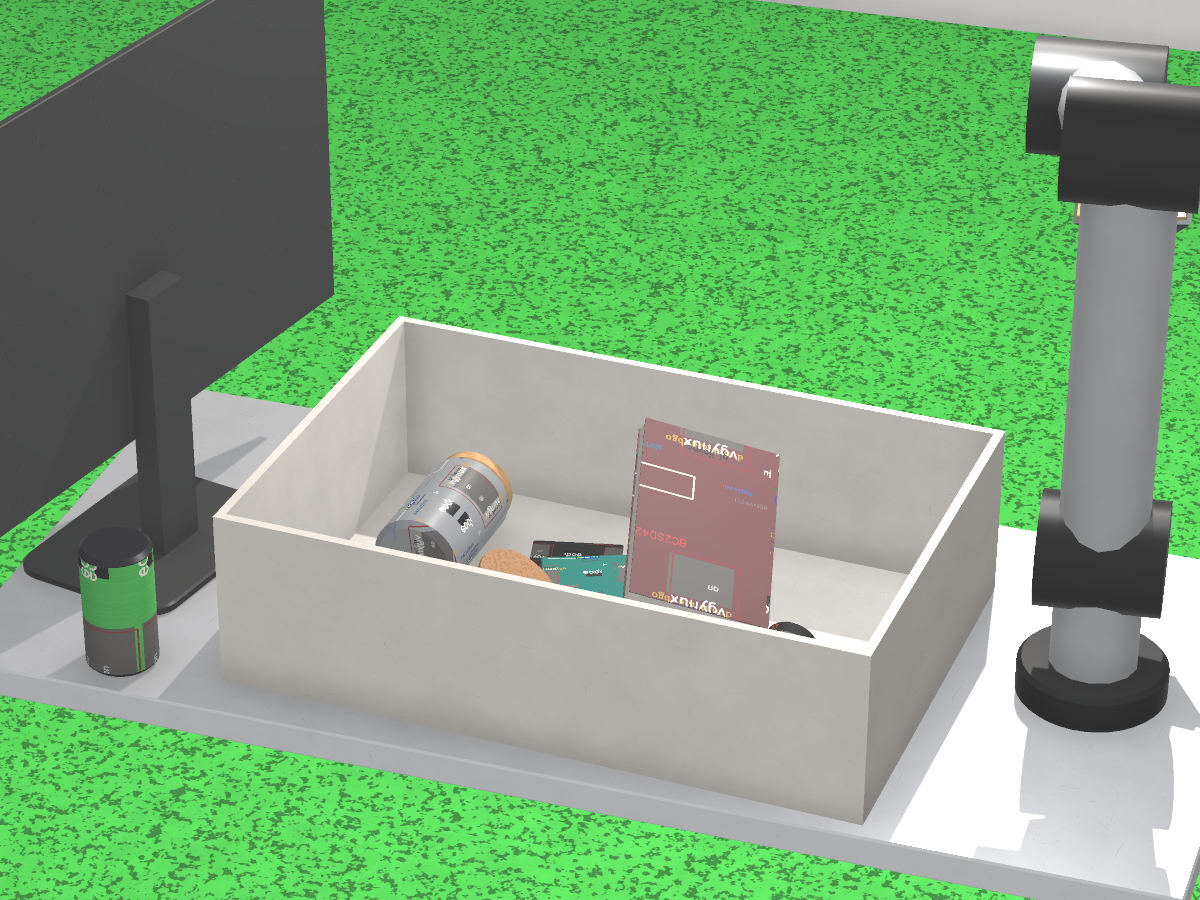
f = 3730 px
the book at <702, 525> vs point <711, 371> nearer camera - The book at <702, 525>
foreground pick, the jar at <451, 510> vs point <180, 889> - The jar at <451, 510>
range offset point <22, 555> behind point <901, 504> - 1.67 m
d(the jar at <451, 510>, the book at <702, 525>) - 0.25 m
